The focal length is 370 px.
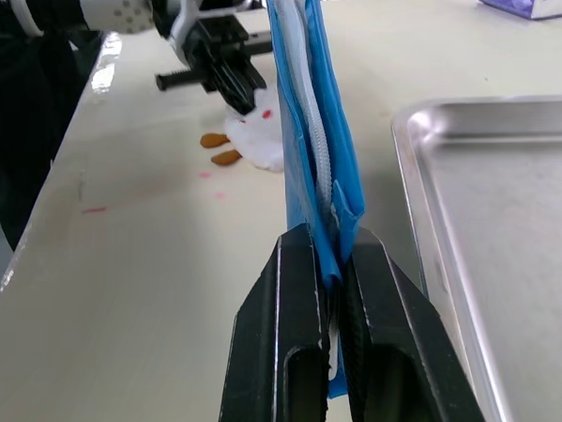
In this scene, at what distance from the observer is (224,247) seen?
219 millimetres

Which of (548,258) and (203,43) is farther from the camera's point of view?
(203,43)

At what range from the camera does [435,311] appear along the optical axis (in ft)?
0.21

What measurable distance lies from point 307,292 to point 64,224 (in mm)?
243

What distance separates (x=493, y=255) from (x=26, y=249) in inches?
11.08

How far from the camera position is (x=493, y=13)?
0.53 m

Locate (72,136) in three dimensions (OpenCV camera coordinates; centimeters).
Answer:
(-20.2, -7.2, 35.1)

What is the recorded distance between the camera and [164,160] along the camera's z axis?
0.993 ft

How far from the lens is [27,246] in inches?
9.38

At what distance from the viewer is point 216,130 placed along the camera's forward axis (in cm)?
33.3

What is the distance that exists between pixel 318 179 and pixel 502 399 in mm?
121

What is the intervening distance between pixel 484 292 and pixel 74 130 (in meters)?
0.38

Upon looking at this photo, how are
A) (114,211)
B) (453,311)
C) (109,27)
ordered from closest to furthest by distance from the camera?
(453,311) < (114,211) < (109,27)

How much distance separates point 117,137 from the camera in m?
0.34

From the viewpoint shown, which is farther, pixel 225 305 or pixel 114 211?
pixel 114 211

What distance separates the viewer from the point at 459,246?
196 millimetres

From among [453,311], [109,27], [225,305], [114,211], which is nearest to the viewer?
[453,311]

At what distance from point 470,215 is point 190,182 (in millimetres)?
192

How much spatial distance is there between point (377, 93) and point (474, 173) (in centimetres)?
14.5

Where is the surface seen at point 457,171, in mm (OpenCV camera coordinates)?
(120, -27, 247)

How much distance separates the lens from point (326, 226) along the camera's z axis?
0.257 feet

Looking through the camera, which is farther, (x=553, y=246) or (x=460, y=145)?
(x=460, y=145)

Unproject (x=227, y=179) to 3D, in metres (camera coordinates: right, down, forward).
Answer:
(-0.040, -0.023, 0.273)
